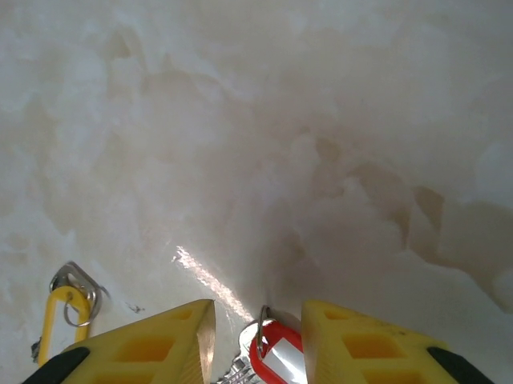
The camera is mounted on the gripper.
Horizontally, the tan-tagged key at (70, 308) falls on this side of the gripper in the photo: left
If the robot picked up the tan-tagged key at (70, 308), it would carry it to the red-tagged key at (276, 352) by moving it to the right in the frame.
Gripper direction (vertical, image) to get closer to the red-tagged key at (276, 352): down.
